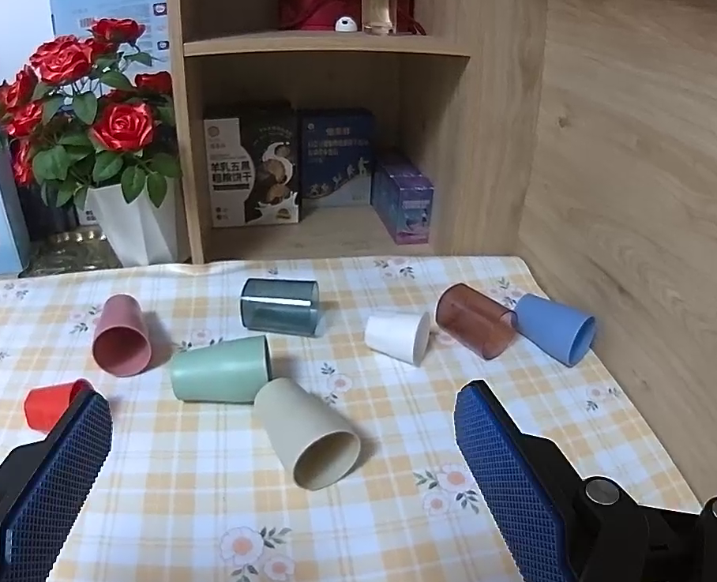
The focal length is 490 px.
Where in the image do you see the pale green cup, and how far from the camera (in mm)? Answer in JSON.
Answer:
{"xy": [220, 369], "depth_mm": 490}

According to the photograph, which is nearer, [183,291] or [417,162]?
[183,291]

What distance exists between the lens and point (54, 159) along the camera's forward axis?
0.523 meters

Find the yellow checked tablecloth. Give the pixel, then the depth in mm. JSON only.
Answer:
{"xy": [208, 534], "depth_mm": 383}

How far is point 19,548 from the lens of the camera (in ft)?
0.197

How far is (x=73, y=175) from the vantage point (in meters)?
0.592

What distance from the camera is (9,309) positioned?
0.618 metres

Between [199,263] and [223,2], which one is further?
[223,2]

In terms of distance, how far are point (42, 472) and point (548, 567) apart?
0.095 meters

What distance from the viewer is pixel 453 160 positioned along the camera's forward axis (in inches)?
30.82

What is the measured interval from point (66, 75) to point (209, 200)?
42.3cm

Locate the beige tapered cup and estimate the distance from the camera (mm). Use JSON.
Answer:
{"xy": [309, 435], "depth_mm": 412}

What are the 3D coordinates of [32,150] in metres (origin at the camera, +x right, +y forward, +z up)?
(-0.449, 0.551, 0.197)

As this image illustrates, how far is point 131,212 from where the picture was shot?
26.18 inches

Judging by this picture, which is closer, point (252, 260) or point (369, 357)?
point (369, 357)

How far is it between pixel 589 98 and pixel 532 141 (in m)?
0.164

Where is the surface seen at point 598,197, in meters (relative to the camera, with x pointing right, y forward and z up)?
(0.336, 0.609, 0.123)

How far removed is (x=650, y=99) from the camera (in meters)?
0.474

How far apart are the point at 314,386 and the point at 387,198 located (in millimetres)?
496

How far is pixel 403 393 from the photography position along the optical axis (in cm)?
55.7
